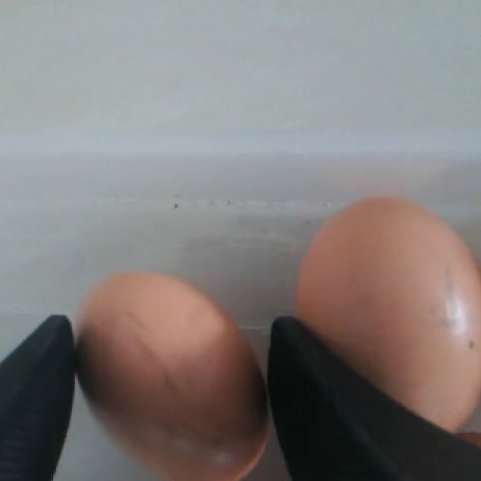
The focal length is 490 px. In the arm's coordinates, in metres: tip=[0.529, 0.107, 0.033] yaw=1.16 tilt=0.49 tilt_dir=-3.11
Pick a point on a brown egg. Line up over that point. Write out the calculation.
Brown egg: at (171, 378)
Where the gripper would land: (177, 352)
Gap right in the picture ≈ 0.002 m
Gap up in the picture ≈ -0.002 m
Picture right, in the arm's axes = (cos(yaw), sin(yaw)) = (cos(1.16), sin(1.16)) = (0.399, 0.917)
Picture up, in the arm's axes = (-sin(yaw), cos(yaw)) = (-0.917, 0.399)
Move = gap right × picture right + gap up × picture up = 0.002 × (0.399, 0.917) + (-0.002) × (-0.917, 0.399) = (0.003, 0.001) m
Target = tip + move = (0.529, 0.107) + (0.003, 0.001) = (0.532, 0.108) m
Distance to move = √(0.003² + 0.001²) = 0.003 m
Already lined up (within 0.02 m)? 0.003 < 0.02, so yes
